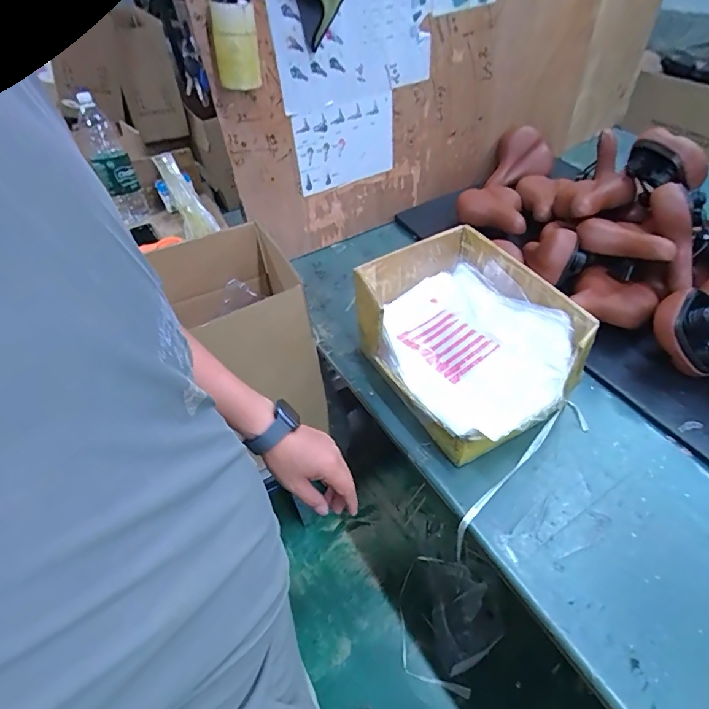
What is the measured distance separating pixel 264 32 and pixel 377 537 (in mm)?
1359

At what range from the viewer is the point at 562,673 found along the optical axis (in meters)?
1.120

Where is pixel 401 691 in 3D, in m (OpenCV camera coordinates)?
(0.130, 0.916, 1.162)

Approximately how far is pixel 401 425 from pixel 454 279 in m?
0.368

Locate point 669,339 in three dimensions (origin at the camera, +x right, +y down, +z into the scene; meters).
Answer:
(0.654, -0.027, 0.909)

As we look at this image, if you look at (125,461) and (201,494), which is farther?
(201,494)

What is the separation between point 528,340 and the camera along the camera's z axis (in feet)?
2.914

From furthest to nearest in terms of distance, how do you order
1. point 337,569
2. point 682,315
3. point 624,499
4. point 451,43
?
1. point 337,569
2. point 451,43
3. point 682,315
4. point 624,499

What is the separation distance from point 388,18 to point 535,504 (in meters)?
1.122

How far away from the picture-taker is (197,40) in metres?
0.971

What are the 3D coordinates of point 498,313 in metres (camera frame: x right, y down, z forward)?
(0.309, -0.082, 0.960)

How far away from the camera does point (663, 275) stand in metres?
0.910

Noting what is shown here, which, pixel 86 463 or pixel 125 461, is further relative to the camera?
pixel 125 461

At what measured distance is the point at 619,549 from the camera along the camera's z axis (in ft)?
2.355

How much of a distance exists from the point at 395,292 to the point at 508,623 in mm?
990

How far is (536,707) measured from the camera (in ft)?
3.586

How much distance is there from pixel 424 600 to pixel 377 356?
82.8 cm

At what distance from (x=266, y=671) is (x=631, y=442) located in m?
0.776

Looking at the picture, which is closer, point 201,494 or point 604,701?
point 201,494

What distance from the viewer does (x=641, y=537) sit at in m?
0.727

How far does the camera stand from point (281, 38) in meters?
1.045

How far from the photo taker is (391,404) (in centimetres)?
96.0

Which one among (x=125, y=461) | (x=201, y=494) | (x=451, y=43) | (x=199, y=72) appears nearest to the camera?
(x=125, y=461)
